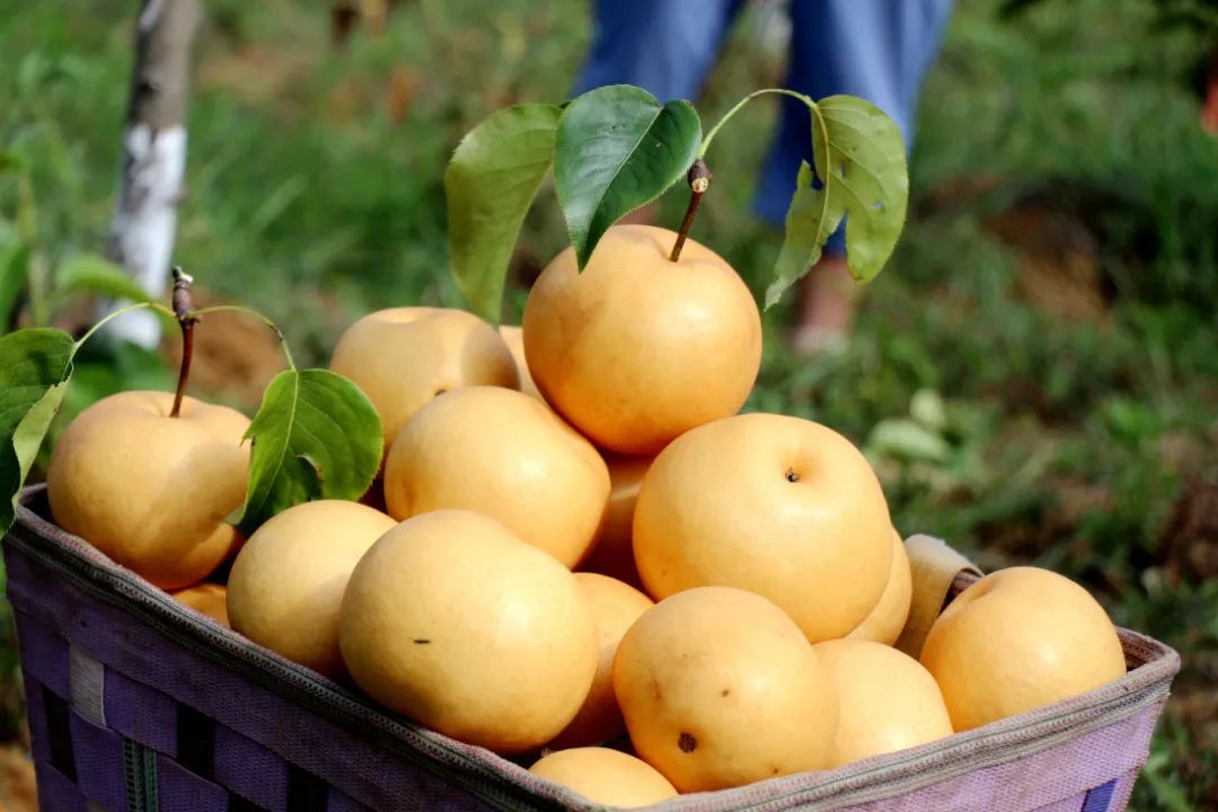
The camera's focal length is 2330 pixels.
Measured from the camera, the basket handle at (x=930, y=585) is 87 cm away.
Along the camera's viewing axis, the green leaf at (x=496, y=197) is 88 cm out.
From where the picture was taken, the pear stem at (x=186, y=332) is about 83 cm away.
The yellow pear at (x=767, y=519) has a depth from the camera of 78 cm.
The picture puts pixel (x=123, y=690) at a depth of 81 cm.
